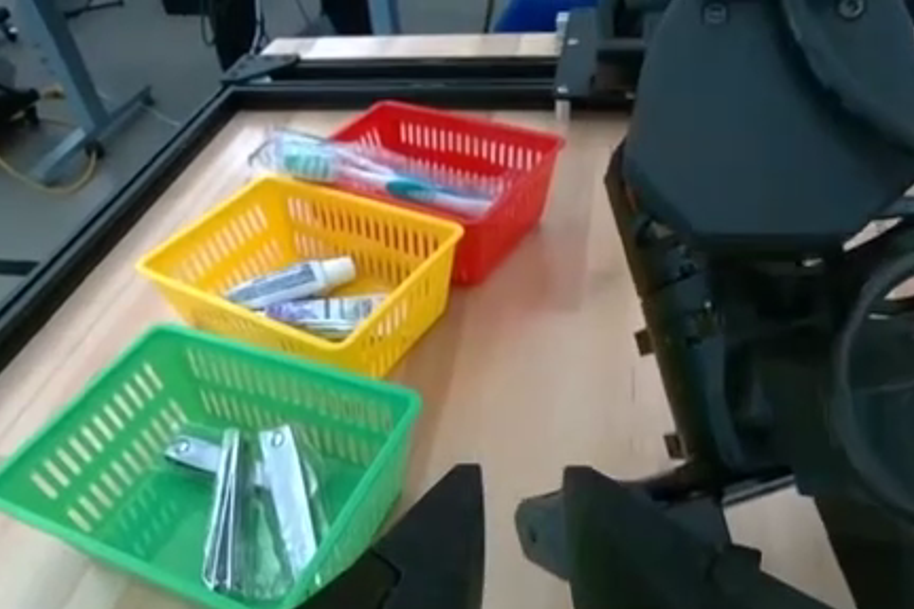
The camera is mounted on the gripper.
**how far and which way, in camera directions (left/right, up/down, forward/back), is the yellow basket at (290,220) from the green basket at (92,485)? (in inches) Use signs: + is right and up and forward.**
(2.4, 6.0, 5.1)

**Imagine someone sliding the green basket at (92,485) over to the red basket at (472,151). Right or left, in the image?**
right

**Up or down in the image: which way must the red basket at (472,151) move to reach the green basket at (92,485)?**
down

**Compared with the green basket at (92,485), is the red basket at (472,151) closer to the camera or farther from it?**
farther

